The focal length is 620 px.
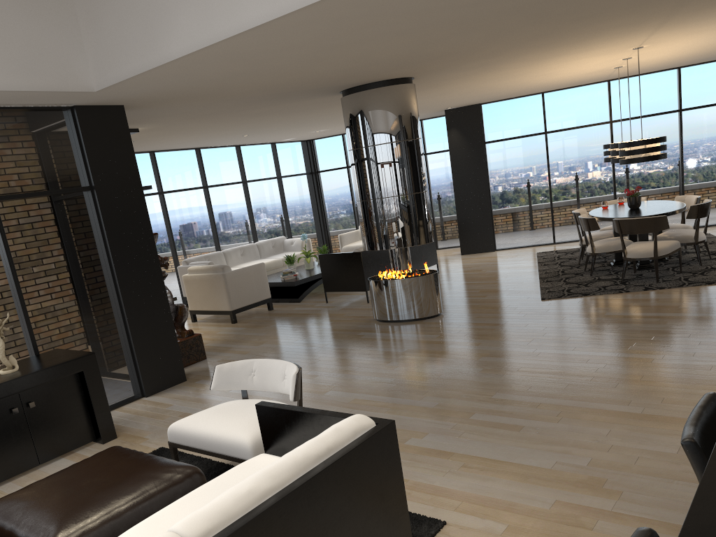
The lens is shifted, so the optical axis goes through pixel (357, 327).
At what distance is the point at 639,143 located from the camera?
24.1 ft

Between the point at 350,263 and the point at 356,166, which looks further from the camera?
the point at 350,263

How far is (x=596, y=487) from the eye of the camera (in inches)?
127

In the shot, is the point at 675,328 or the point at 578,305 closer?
the point at 675,328

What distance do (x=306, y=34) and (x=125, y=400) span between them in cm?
374

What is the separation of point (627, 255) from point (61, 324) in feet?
20.7

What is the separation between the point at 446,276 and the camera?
10.0 m

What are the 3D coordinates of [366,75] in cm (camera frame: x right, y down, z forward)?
(8, -255, 623)

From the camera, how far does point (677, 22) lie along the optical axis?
5994 mm

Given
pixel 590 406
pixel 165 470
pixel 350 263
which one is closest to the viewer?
pixel 165 470

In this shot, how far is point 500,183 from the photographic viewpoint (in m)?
11.7

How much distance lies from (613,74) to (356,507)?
981 centimetres

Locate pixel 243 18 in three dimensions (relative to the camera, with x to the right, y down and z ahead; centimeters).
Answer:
(-71, -192, 384)

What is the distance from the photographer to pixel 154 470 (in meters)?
3.13

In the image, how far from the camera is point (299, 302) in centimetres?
977

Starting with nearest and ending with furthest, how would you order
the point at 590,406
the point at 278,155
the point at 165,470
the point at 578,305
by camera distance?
the point at 165,470 → the point at 590,406 → the point at 578,305 → the point at 278,155

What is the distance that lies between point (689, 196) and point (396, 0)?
678 cm

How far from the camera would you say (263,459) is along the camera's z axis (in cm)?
297

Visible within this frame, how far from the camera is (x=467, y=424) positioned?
4258 mm

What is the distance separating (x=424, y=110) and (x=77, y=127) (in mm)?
7009

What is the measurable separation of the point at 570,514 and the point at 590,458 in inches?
24.1

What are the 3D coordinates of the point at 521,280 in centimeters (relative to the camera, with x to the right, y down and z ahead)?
(233, -68, 883)
